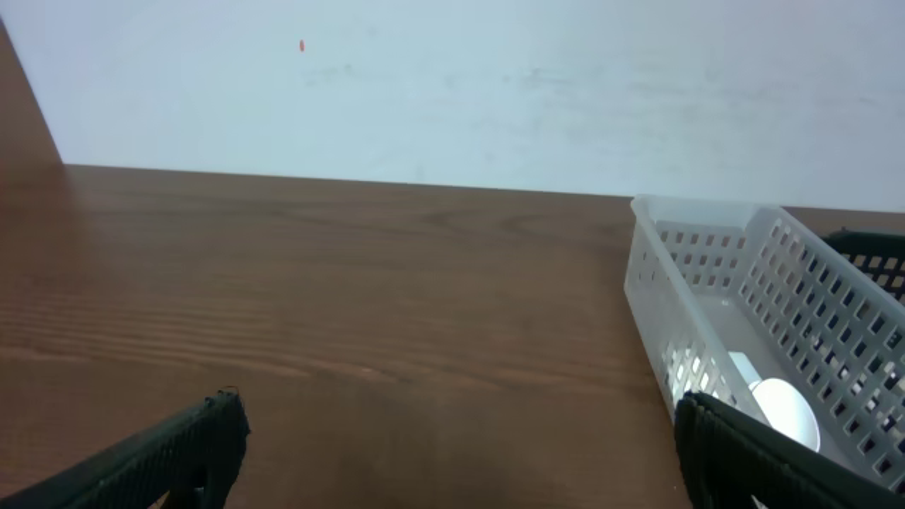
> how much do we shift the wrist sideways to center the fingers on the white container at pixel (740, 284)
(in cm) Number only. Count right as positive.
25.6
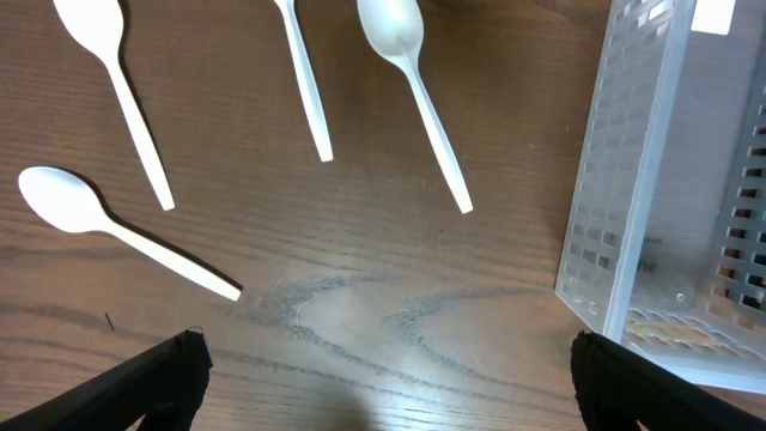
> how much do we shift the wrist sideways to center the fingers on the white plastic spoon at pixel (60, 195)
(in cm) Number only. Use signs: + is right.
-22.2
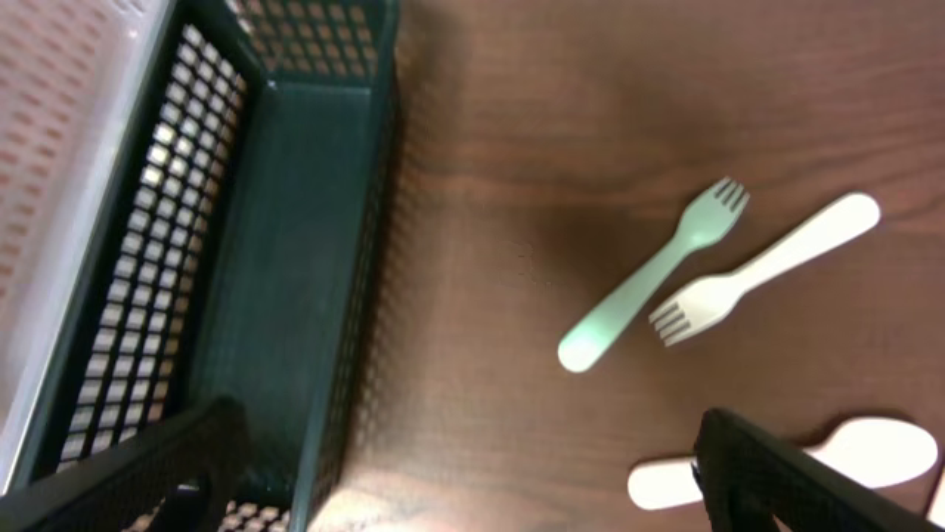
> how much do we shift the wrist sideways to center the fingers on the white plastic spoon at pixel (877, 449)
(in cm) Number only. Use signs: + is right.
21.9
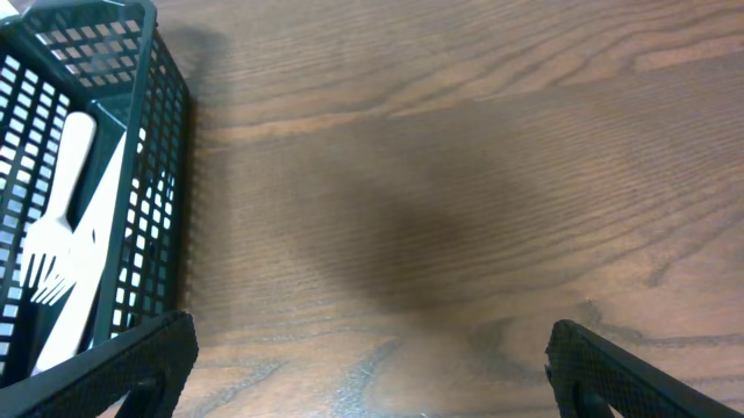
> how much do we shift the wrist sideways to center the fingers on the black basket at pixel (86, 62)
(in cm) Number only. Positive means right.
-24.6
